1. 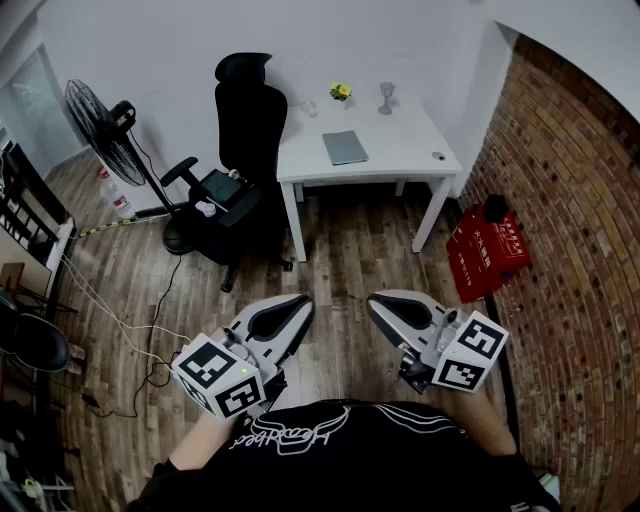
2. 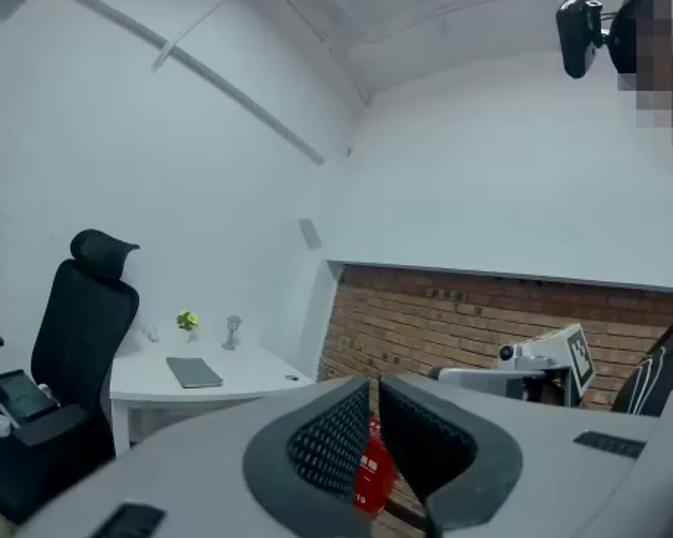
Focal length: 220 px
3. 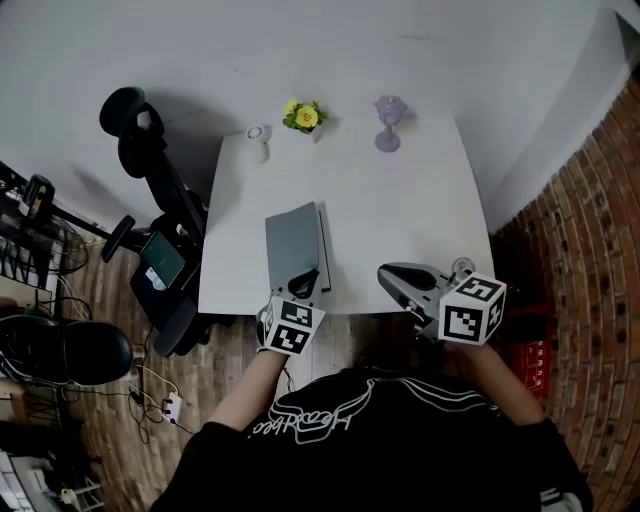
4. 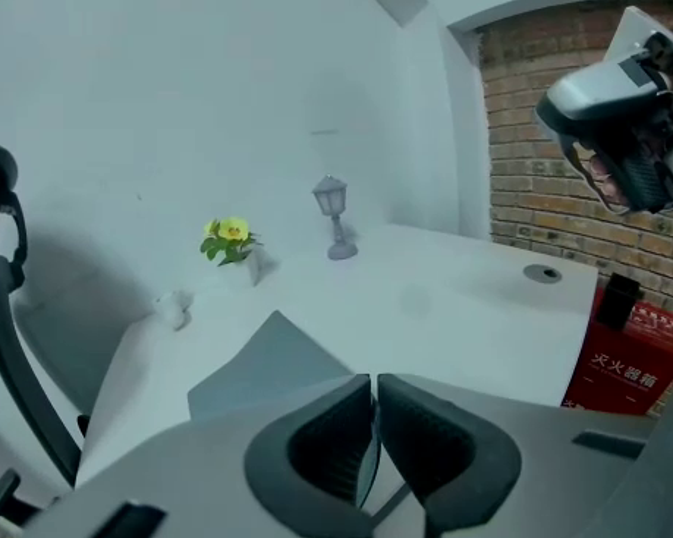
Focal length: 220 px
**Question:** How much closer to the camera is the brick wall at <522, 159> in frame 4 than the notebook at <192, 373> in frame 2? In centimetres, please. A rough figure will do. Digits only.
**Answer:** 16

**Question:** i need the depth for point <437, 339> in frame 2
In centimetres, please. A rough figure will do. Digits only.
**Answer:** 100

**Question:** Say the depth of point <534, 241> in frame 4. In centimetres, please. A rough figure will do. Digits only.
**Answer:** 60

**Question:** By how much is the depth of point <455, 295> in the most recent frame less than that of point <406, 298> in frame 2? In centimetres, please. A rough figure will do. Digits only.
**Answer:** 89

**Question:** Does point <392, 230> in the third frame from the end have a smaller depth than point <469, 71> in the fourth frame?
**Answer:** no

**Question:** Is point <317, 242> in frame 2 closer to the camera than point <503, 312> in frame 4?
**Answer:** no

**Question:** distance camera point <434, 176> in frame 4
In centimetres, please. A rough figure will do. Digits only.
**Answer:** 68

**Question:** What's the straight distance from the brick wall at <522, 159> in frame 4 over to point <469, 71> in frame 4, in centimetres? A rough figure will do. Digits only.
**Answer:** 36

